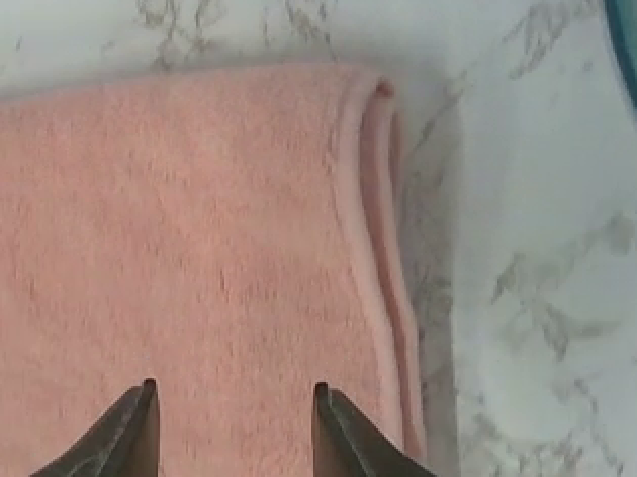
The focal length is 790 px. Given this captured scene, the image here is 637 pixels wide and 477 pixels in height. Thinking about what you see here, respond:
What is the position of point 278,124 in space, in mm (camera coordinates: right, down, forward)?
(-11, -29, 205)

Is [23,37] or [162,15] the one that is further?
[23,37]

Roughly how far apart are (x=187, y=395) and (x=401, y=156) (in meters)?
0.092

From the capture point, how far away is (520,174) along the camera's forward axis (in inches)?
8.26

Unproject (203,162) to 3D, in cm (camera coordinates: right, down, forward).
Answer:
(-3.2, -2.0, 21.6)

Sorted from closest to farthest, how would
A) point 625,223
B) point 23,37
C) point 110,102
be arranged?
point 625,223
point 110,102
point 23,37

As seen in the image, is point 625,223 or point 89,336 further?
point 89,336

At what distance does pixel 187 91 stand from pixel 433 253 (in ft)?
0.263

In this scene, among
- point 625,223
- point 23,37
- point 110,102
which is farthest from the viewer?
point 23,37

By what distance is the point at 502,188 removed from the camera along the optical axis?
212 mm

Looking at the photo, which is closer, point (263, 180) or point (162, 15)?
point (263, 180)

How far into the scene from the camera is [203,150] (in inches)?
8.46

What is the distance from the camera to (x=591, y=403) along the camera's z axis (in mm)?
208

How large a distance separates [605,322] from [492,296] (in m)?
0.028

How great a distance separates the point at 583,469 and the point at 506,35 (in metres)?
0.114

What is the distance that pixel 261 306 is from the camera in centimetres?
22.0

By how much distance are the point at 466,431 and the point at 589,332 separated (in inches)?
1.69

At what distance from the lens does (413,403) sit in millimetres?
212

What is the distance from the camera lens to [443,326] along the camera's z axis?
0.724 feet

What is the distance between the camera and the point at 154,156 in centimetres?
22.2

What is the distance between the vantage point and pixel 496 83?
21.0 centimetres

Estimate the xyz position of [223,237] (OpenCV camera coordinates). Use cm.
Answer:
(-2.7, 0.0, 21.9)

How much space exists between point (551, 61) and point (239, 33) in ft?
0.288
